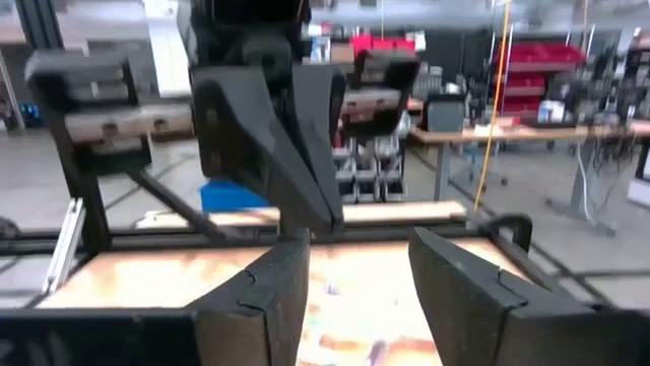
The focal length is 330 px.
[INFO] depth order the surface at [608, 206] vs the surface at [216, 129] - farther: surface at [608, 206]
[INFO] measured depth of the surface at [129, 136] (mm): 146
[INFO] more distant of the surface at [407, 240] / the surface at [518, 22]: surface at [518, 22]
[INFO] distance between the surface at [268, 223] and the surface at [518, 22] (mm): 5346
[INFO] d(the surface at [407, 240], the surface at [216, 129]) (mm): 527
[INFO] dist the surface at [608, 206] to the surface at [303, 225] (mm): 3692
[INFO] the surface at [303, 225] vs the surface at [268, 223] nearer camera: surface at [303, 225]
